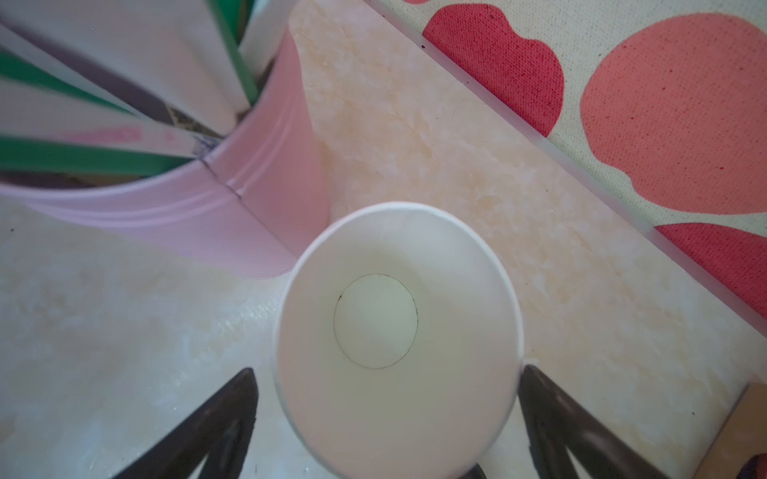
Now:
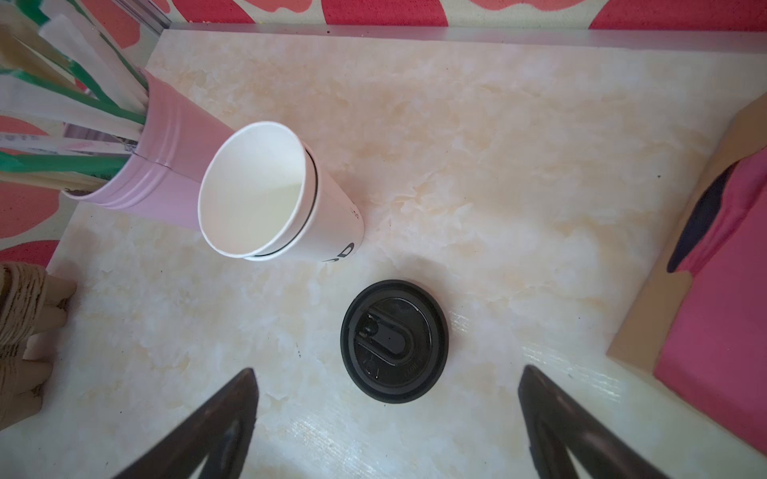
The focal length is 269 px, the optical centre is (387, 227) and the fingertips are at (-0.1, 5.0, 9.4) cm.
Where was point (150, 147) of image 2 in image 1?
[235, 158]
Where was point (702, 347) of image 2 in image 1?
out of view
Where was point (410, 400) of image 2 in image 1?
out of view
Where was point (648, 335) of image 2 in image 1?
out of view
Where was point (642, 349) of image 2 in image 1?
out of view
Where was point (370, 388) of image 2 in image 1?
out of view
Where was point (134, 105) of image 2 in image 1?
[260, 66]
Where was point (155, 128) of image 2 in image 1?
[260, 126]
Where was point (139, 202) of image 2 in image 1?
[146, 228]
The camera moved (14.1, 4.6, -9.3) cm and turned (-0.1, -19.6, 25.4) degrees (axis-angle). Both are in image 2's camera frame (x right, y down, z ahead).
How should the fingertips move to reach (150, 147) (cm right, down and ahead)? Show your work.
Same point in image 1: (235, 158)
Lens distortion: small
With the camera's turn undone = (235, 158) rotated by (0.1, 19.6, -25.4) degrees = (325, 211)
Disparity in x = 325 - 150 = 175 px
Pixels from centre = 325 - 387 = -62 px
Depth = (focal length × move right - pixels from centre × move ahead) / disparity = (269 × 14.1 - (-62) × (-9.3)) / 175 = (3792.9 - 576.6) / 175 = 3216.3 / 175 = 18.4 cm
Right of the camera ≈ -16.4 cm
Down from the camera ≈ -5.1 cm
Offset = (right, down, depth) - fingertips = (-16.4, -5.1, 18.4) - (-0.1, 5.0, 9.4) = (-16.3, -10.1, 9.0) cm
Is that point where the fingertips would close? no
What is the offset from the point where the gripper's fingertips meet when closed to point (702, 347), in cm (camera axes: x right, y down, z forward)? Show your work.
Same point in image 1: out of view, so can't triangulate
Estimated depth ≈ 14.5 cm
Right of the camera ≈ 17.0 cm
Down from the camera ≈ 6.1 cm
Offset = (right, down, depth) - fingertips = (17.0, 6.1, 14.5) - (-0.1, 5.0, 9.4) = (17.1, 1.1, 5.1) cm
Is that point where the fingertips would close? no
